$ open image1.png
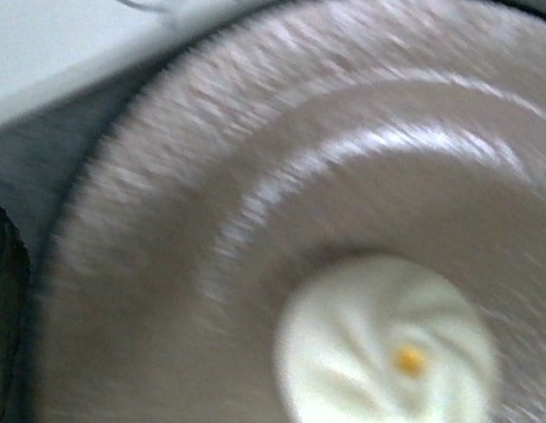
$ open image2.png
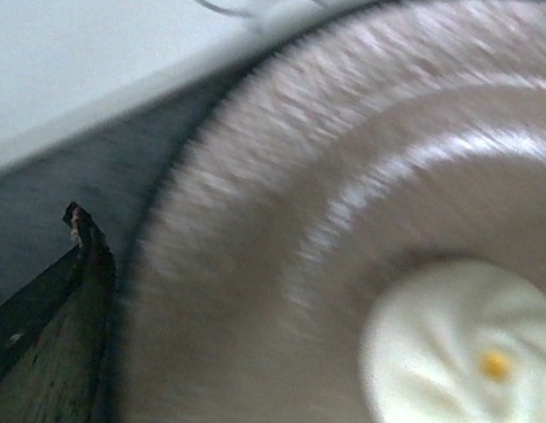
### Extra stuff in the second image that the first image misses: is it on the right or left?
Left.

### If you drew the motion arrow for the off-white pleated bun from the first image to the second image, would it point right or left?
Right.

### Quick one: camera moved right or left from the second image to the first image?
Right.

